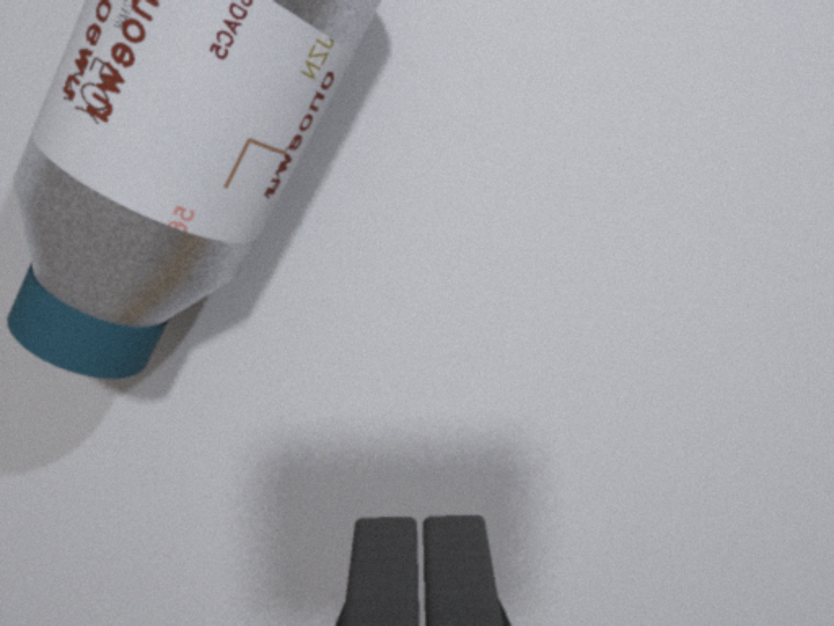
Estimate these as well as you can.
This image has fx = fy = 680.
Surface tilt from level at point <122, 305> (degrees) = 42
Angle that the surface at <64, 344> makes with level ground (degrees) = 9
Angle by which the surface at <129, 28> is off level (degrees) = 16
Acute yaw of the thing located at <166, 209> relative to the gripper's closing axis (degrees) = 58
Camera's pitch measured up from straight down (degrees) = 15
